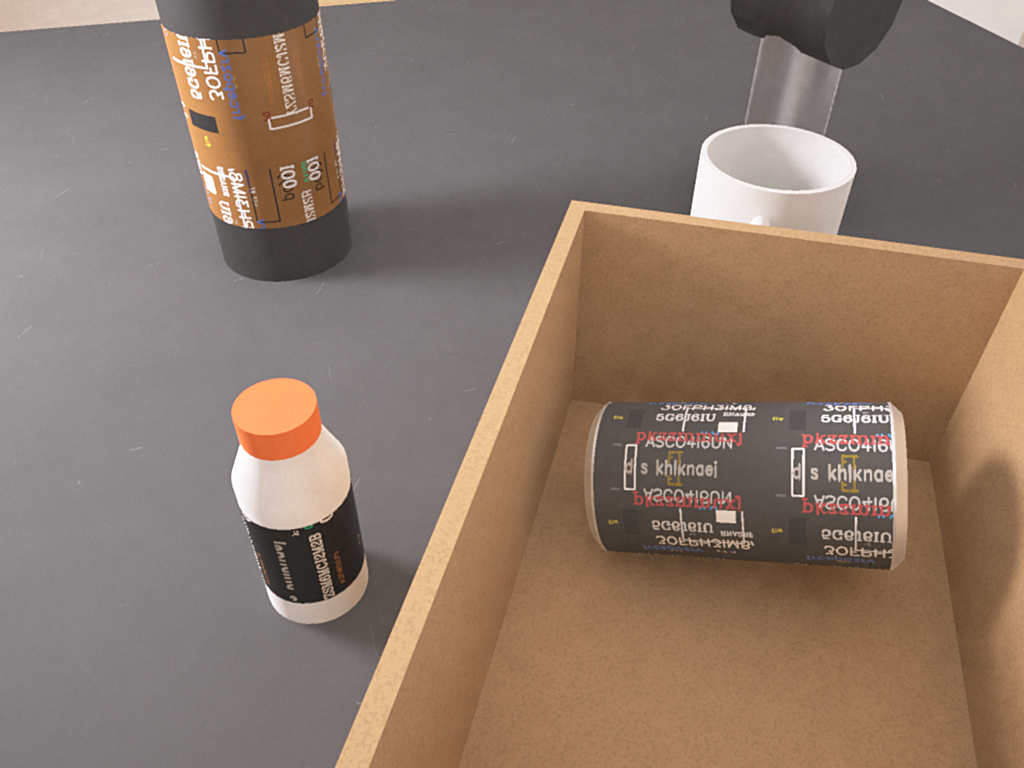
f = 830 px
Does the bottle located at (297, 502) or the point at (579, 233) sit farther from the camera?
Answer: the point at (579, 233)
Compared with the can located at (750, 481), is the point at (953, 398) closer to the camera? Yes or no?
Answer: no
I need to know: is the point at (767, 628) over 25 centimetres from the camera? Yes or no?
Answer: yes
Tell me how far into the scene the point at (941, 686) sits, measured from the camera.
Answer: 33.2 centimetres
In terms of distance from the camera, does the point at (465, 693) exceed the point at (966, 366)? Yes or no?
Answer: no
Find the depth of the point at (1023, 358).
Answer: 33.1 centimetres
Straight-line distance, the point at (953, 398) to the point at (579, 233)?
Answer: 19.4 centimetres
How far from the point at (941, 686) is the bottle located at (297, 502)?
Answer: 26.3 centimetres
